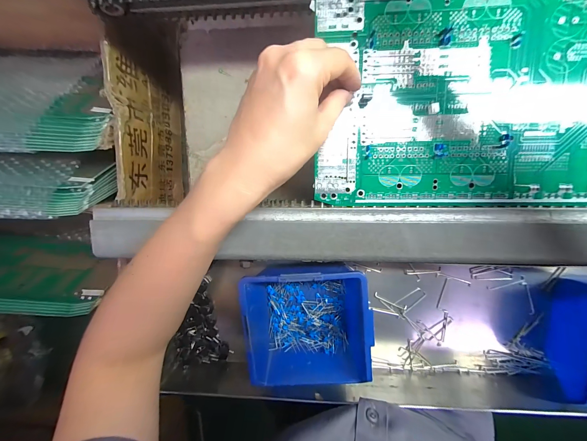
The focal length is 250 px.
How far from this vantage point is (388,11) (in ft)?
0.69

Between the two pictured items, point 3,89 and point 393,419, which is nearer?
point 393,419

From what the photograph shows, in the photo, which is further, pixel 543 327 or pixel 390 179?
pixel 543 327

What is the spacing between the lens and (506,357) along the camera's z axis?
0.969ft

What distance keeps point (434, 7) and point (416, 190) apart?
0.15 metres

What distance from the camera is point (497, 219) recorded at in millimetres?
218

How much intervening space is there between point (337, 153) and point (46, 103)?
1.221ft

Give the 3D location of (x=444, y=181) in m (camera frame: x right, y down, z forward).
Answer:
(0.135, -0.035, 0.225)

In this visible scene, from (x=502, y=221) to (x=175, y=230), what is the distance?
269 mm

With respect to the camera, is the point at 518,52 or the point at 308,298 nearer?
the point at 518,52

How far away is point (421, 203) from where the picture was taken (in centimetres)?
23.0

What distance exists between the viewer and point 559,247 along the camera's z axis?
21.5cm

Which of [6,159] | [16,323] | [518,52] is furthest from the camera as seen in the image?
[16,323]

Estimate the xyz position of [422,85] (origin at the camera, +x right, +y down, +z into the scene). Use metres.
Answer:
(0.111, -0.116, 0.217)

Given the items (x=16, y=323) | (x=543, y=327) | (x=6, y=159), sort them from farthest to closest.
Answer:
(x=16, y=323) → (x=6, y=159) → (x=543, y=327)

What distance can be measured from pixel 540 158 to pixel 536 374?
25.1cm

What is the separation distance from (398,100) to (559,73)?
12.7 centimetres

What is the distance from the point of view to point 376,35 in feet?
0.70

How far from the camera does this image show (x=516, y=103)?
0.700 ft

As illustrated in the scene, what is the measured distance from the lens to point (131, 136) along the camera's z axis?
31.2cm

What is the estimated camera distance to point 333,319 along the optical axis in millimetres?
294

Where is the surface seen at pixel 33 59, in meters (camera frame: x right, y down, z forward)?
(-0.395, -0.245, 0.384)
